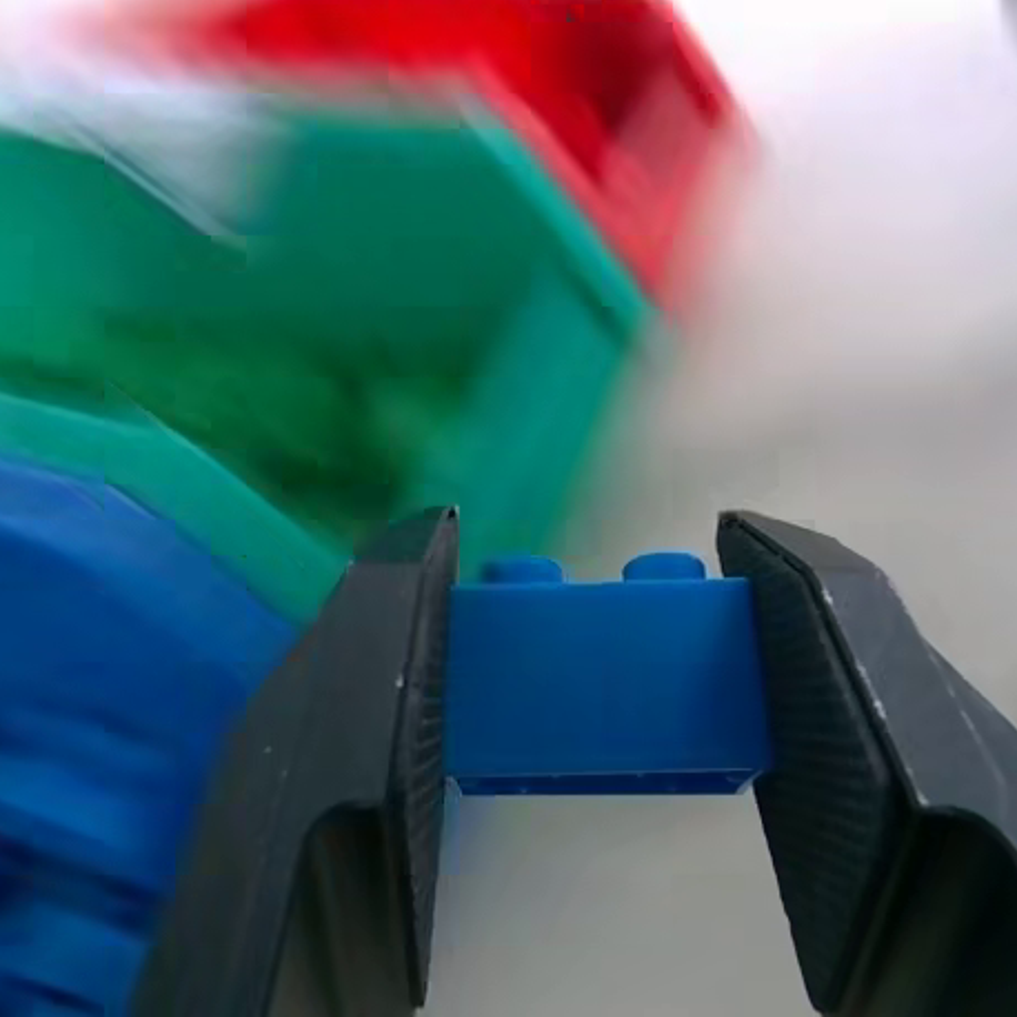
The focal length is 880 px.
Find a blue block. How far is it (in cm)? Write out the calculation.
Location: (587, 689)
Edges: (604, 585), (609, 794)
Size in the image = sqrt((609 - 604)^2 + (794 - 585)^2) = 209 px
Physical size ≈ 2.2 cm
Distance = focal length * physical size / size in the image = 880 * 2.2 / 209 = 9.3 cm
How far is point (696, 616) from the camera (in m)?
0.09
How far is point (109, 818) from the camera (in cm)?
13.6
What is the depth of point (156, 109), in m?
0.21
